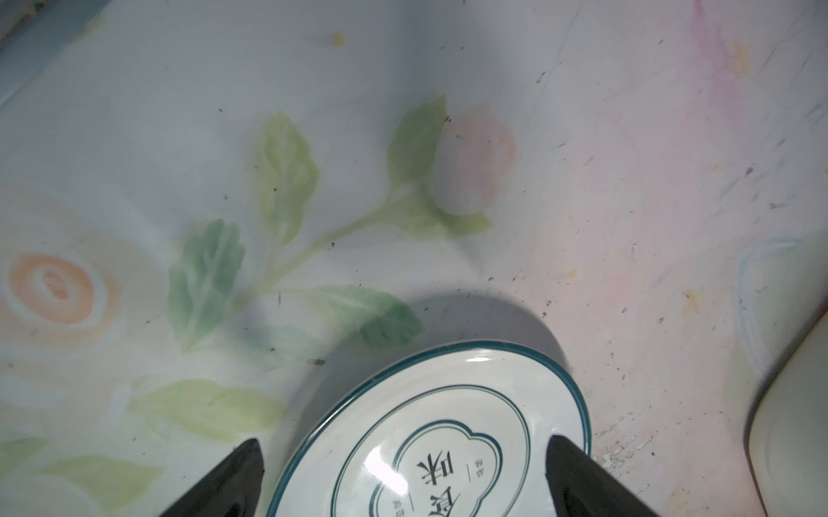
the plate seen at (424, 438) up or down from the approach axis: Down.
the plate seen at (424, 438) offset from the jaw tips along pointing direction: 0.040 m.
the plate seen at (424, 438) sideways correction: 0.010 m to the right.
